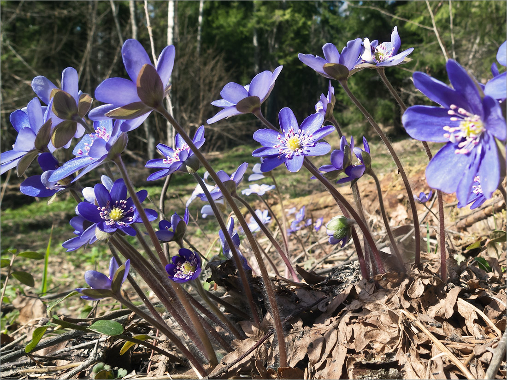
(1) Please estimate the real-world length of the hairy flower stalk at pixel (247, 233), taking its longest visible dimension. Use mm. A rough figure will do. Format: JSON
Solution: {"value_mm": 88}
(2) The thin dry stick at pixel (439, 345) width in mm? A rough figure will do. Format: JSON
Solution: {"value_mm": 2}
(3) Report the point-to-point distance between the thin dry stick at pixel (439, 345) and the green leaf at pixel (107, 328). Use mm. A rough figure will do. Format: JSON
Solution: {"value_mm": 106}
(4) how long is the thing, the purple flower at pixel (135, 89)
Use mm. A rough figure will do. Format: JSON
Solution: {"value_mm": 27}
